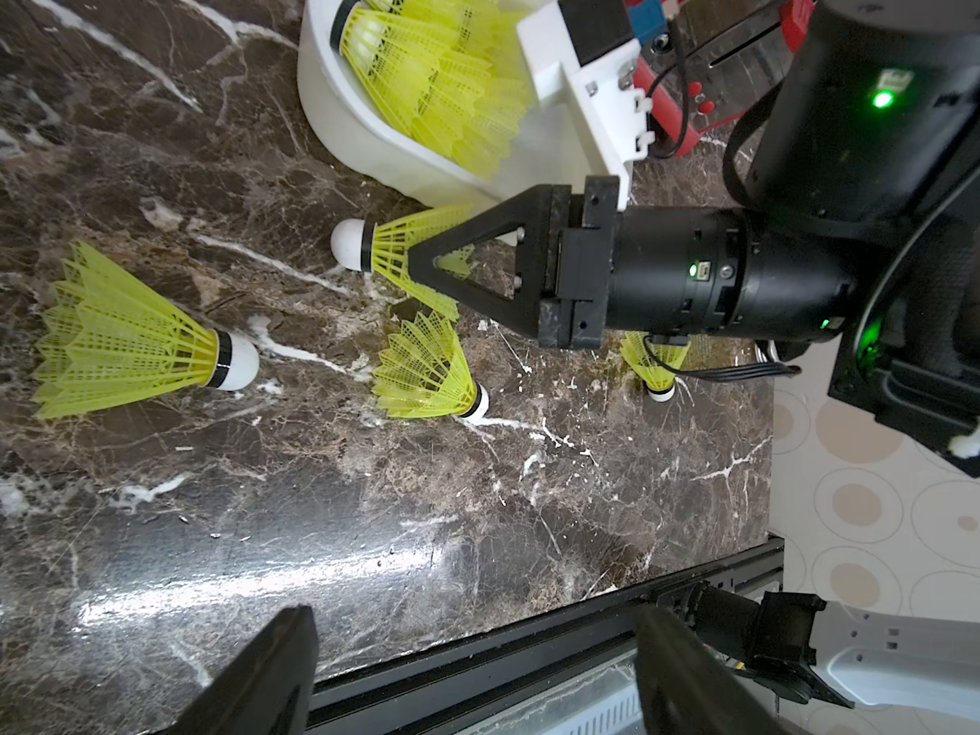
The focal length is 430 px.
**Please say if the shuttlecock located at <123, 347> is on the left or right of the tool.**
Left, I think.

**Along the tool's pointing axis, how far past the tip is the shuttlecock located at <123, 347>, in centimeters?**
8.6 centimeters forward.

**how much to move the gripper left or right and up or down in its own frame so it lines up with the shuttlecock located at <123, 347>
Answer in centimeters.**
Move the gripper 13.0 centimeters left and 2.7 centimeters up.

